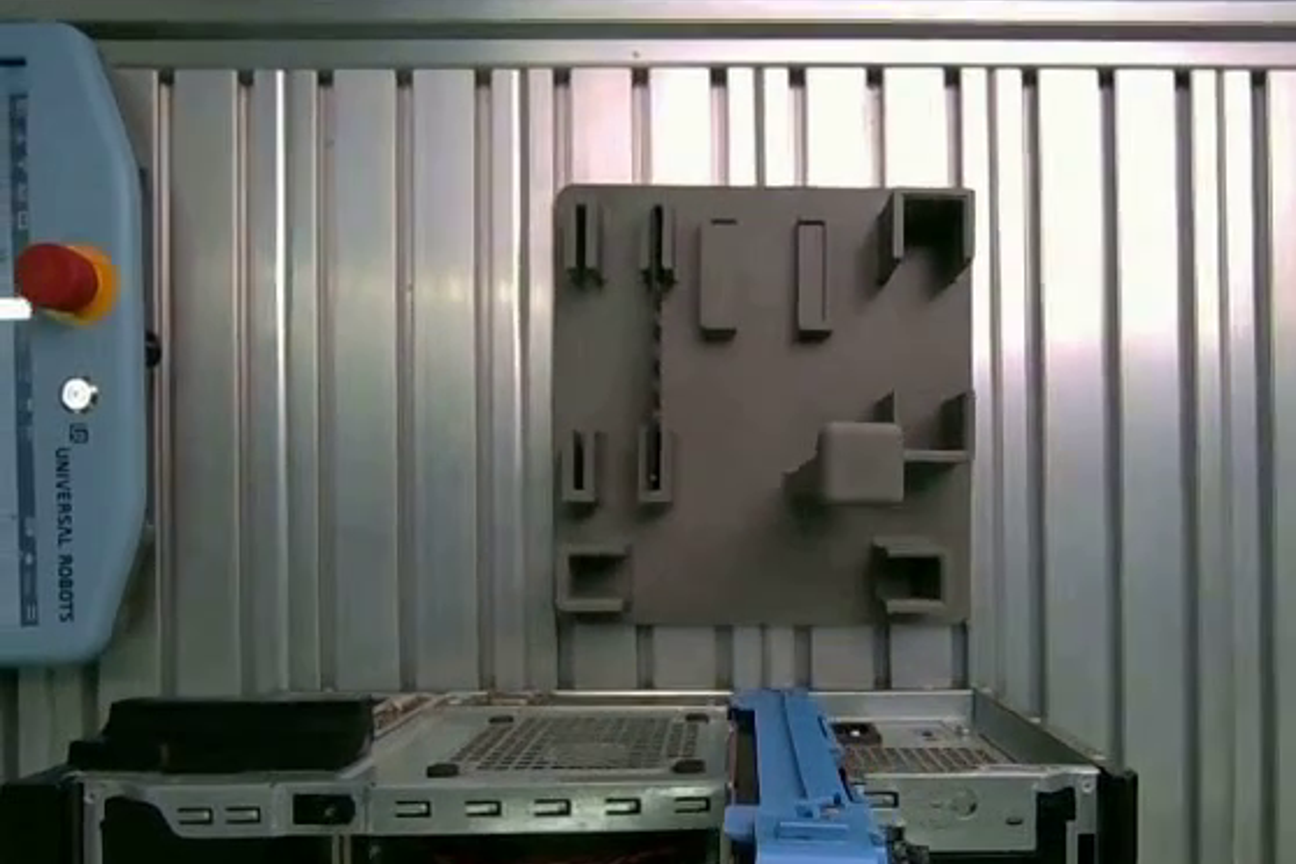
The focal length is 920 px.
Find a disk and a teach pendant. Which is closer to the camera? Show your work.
Disk: pixel (795, 830), depth ~ 14.7 cm
Teach pendant: pixel (70, 342), depth ~ 41.3 cm
Comparison: 14.7 < 41.3
Closer to the camera: disk
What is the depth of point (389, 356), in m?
0.456
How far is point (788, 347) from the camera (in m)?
0.450
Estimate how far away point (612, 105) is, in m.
0.459
